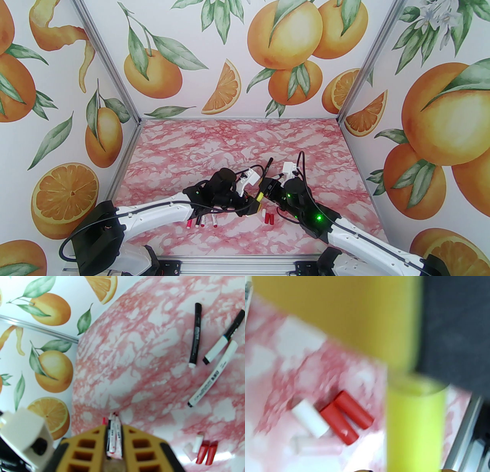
true distance the neon yellow pen located at (414, 429) to point (340, 404) = 15.8 cm
farther target (point (322, 459), the neon yellow pen located at (414, 429)) = point (322, 459)
shallower of point (376, 375) and point (340, 404) = point (340, 404)
camera range to point (250, 369) = 21.1 cm
point (323, 355) distance from viewpoint = 24.6 cm
camera range to point (276, 380) = 22.0 cm
